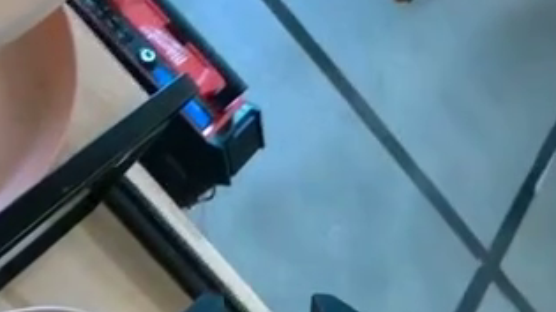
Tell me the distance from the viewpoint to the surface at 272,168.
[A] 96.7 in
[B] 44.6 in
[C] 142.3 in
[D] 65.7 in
[D] 65.7 in
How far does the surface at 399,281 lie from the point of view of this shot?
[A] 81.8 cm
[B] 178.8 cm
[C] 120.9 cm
[B] 178.8 cm
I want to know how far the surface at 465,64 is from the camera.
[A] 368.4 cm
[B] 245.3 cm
[B] 245.3 cm
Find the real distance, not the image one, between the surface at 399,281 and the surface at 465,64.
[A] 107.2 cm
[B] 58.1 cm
[A] 107.2 cm
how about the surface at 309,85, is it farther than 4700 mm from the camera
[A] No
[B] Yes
[A] No
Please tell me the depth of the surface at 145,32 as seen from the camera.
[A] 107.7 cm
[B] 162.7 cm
[A] 107.7 cm
